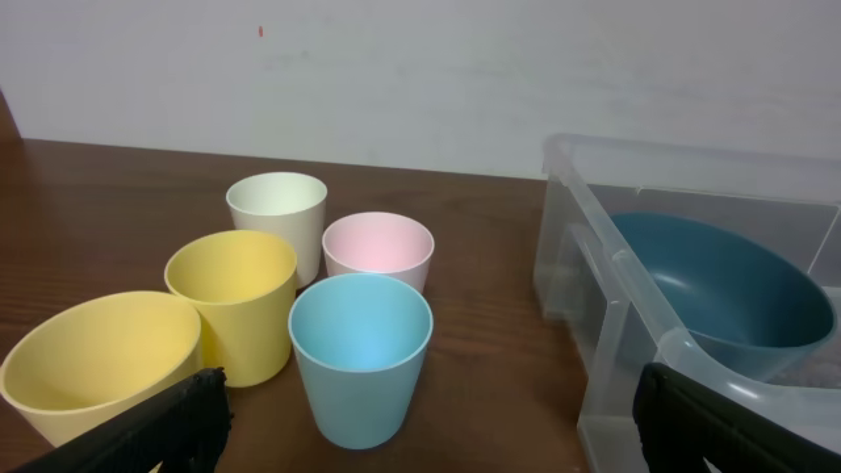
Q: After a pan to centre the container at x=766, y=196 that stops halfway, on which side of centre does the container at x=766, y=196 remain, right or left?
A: Right.
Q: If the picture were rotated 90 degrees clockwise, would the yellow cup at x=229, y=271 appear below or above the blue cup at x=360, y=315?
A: Above.
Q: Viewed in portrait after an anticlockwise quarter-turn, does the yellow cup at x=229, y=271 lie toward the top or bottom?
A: Bottom.
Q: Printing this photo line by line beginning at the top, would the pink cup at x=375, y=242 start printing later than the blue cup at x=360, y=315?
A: No.
